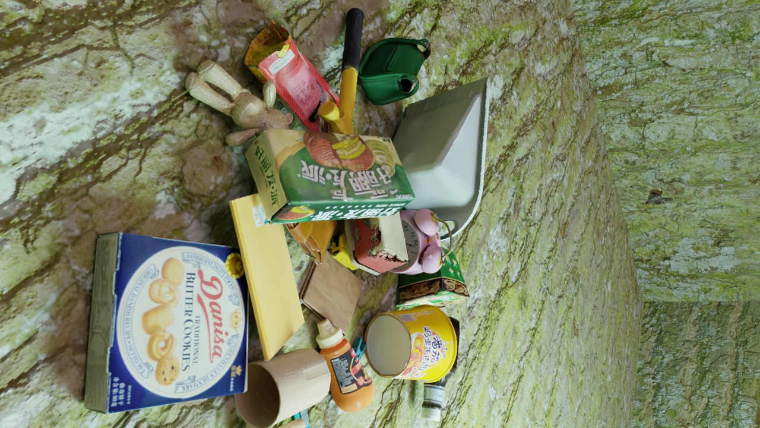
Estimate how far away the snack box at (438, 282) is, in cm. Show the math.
Endpoints: (397, 288), (467, 288)
True size ≈ 13.6 cm
Size in pixels = 467 − 397 = 70 px
Focal length ≈ 540 px
Depth = focal length × true size ÷ size in pixels = 540 × 13.6 ÷ 70 = 104.9 cm
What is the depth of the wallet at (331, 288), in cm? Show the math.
Endpoints: (307, 273), (356, 304)
True size ≈ 9.4 cm
Size in pixels = √((356 − 307)² + (304 − 273)²) = 58 px
Depth = focal length × true size ÷ size in pixels = 540 × 9.4 ÷ 58 = 87.5 cm
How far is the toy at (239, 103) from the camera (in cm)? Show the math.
Endpoints: (205, 60), (260, 132)
True size ≈ 12.1 cm
Size in pixels = √((260 − 205)² + (132 − 60)²) = 91 px
Depth = focal length × true size ÷ size in pixels = 540 × 12.1 ÷ 91 = 71.8 cm
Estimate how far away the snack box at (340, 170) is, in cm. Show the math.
Endpoints: (253, 178), (403, 168)
True size ≈ 21.8 cm
Size in pixels = √((403 − 253)² + (178 − 168)²) = 150 px
Depth = focal length × true size ÷ size in pixels = 540 × 21.8 ÷ 150 = 78.5 cm
